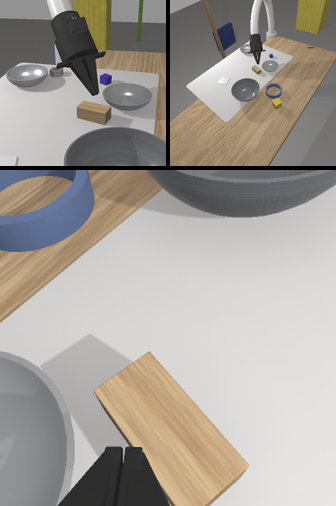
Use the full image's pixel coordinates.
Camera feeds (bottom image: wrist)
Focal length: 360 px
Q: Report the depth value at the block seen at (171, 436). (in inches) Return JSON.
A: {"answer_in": 5.5}
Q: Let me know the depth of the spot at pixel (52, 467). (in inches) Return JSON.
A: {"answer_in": 6.0}
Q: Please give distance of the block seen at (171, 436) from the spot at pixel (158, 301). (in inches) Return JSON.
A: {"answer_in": 3.5}
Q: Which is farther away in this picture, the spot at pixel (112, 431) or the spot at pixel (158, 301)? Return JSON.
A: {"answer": "spot at pixel (158, 301)"}
